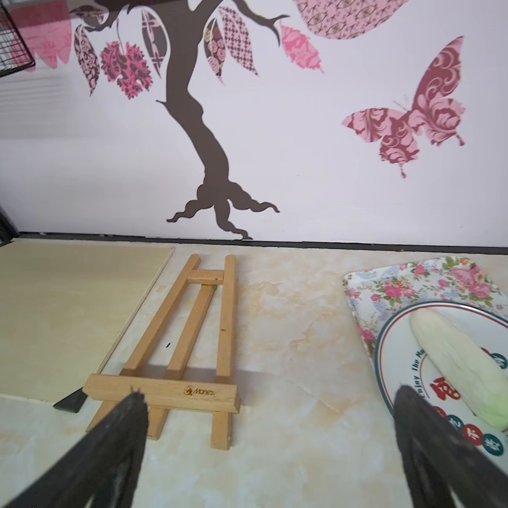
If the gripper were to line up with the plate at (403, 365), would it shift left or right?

Right, I think.

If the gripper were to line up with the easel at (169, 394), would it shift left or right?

Left, I think.

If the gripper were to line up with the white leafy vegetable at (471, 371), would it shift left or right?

Right, I think.

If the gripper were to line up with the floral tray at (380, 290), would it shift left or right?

Right, I think.

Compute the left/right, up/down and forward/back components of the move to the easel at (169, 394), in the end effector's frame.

Using the gripper's own axes, the move from the fingertips to the easel at (169, 394) is 11.9 cm left, 20.4 cm down and 15.9 cm forward.

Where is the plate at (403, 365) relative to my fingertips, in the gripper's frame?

Measured from the fingertips in gripper coordinates, the plate at (403, 365) lies 16.4 cm right, 19.8 cm down and 19.4 cm forward.

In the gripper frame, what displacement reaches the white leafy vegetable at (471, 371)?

Shift 21.3 cm right, 16.2 cm down and 15.5 cm forward.

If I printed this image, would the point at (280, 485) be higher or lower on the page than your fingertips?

In the image, the point at (280, 485) appears lower than the fingertips.

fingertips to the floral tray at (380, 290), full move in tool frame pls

In the end effector's own frame, reaching the floral tray at (380, 290) takes a move of 17.4 cm right, 17.8 cm down and 31.8 cm forward.

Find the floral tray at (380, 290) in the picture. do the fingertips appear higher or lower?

In the picture, the fingertips appear lower than the floral tray at (380, 290).

